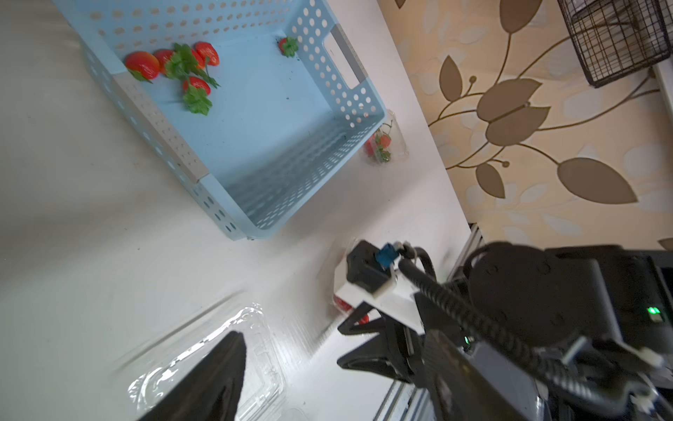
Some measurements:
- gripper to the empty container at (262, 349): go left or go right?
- Left
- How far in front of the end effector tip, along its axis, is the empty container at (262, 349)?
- About 9.6 cm
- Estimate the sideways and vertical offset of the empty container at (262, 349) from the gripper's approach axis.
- 7.7 cm left; 14.9 cm down
